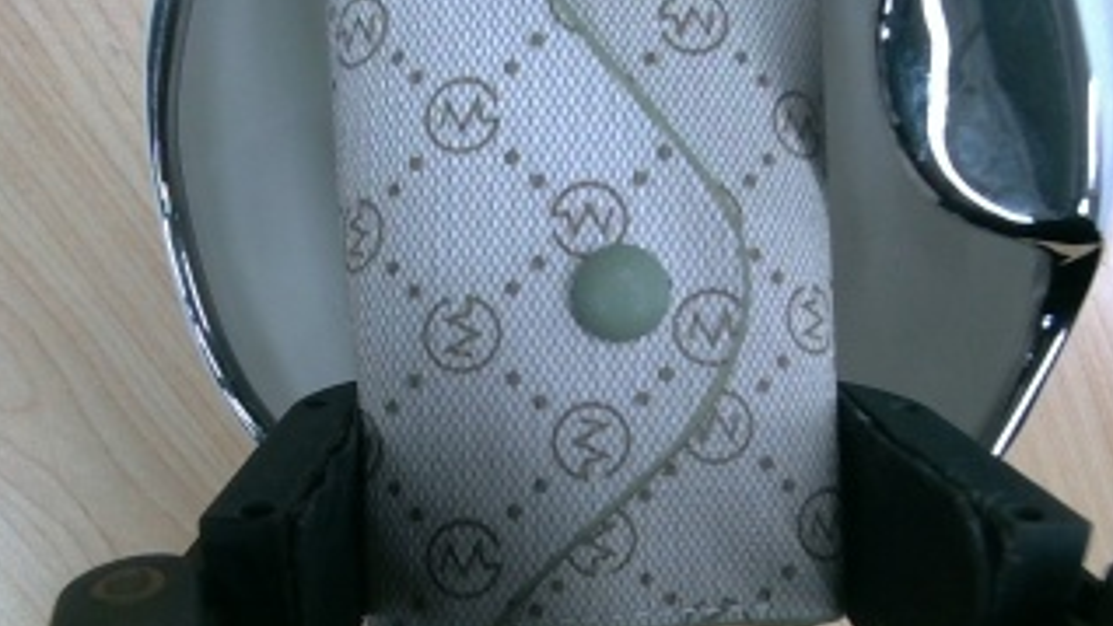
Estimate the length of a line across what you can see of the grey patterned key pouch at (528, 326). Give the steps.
Real span ~ 5.4 cm
Edge pixels: (355, 335), (831, 311)
Span in the image = sqrt((831 - 355)**2 + (335 - 311)**2) = 477 px
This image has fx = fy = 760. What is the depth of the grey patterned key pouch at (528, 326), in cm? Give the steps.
Depth = focal length * real span / span in the image = 760 * 5.4 / 477 = 8.6 cm
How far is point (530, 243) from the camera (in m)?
0.08
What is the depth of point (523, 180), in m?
0.08
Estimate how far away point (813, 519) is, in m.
0.09
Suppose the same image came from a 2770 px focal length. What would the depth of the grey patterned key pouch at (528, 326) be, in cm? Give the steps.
Depth = focal length * real span / span in the image = 2770 * 5.4 / 477 = 31.4 cm
